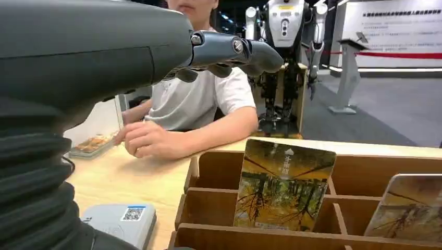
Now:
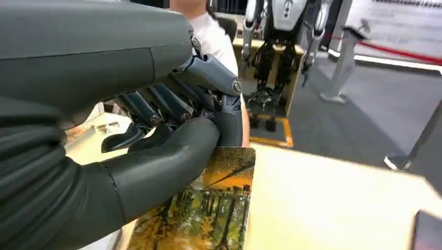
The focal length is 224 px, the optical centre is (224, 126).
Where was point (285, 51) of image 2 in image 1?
[289, 67]
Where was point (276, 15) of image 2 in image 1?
[275, 34]
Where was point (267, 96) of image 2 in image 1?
[276, 115]
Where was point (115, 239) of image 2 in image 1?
[153, 217]
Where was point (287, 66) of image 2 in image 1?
[292, 81]
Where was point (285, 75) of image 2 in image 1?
[292, 90]
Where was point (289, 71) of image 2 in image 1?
[295, 86]
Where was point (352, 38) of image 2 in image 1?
[351, 49]
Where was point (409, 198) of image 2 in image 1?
out of view
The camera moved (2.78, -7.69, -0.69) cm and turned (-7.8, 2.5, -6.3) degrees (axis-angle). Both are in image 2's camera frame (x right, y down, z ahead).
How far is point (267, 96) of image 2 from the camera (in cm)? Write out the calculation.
In image 1: (276, 115)
Lens distortion: small
Without the rotation = (276, 115) rotated by (7.8, -2.5, 6.3) degrees = (269, 90)
Parallax in y = 90 - 96 = -6 px, too small to triangulate
Depth: about 235.5 cm
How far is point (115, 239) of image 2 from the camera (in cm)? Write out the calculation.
In image 1: (153, 217)
Lens distortion: small
Without the rotation = (153, 217) rotated by (7.8, -2.5, 6.3) degrees = (138, 176)
Parallax in y = 176 - 239 = -63 px
Pixels from centre = 176 - 126 = 50 px
Depth = (focal length * move down - pixels from centre * move ahead) / parallax = (224 * (-7.69) - 50 * (-0.69)) / (-63) = (-1722.56 - (-34.5)) / (-63) = -1688.06 / (-63) = 26.8 cm
